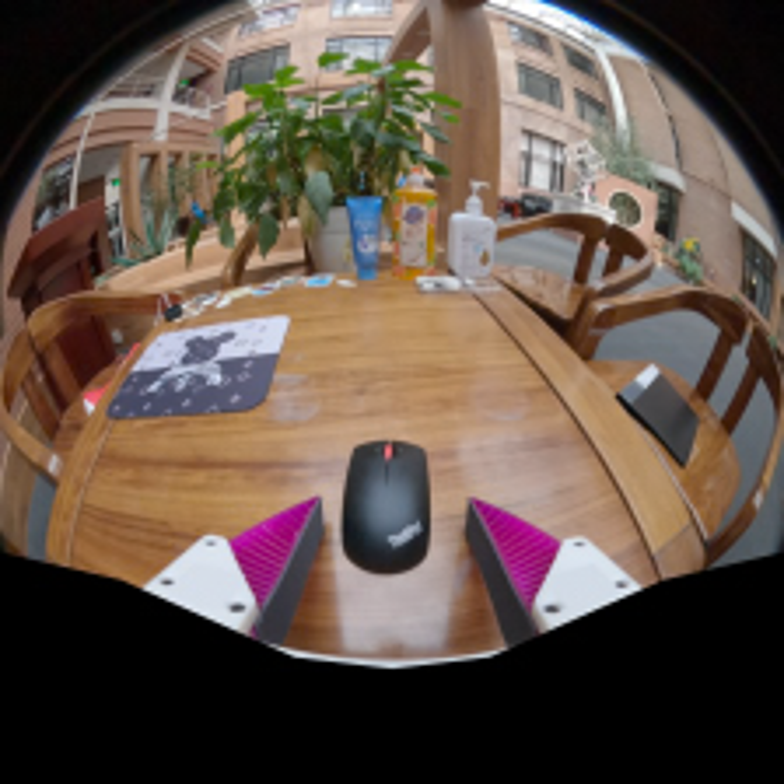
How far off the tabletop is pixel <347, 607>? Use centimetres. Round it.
It's 0 centimeters up.
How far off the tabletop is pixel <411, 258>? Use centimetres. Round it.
It's 4 centimeters up.
